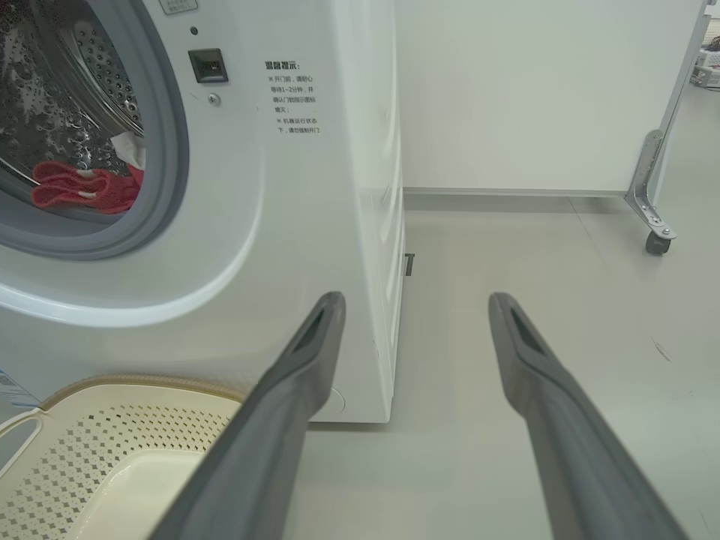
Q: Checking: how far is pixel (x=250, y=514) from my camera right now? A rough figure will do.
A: ~0.05 meters
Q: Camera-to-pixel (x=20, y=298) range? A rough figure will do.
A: ~0.40 meters
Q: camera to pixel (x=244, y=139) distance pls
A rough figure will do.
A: ~0.26 meters
